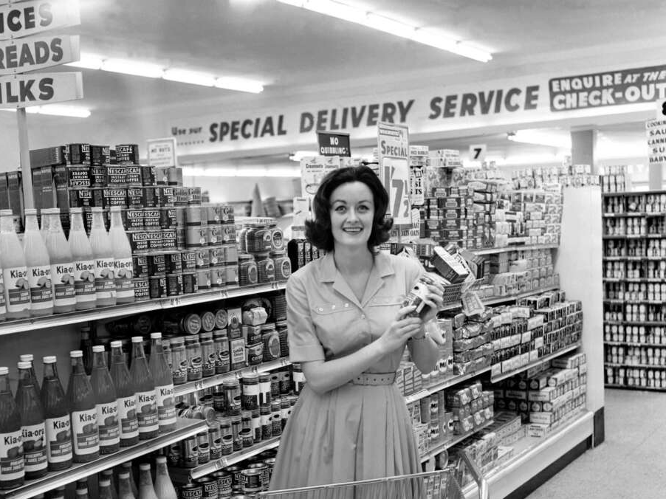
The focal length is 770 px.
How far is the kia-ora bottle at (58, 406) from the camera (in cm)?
253.9
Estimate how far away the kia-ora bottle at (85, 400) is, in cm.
261.5
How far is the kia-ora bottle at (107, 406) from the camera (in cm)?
270.9
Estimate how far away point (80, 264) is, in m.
2.713
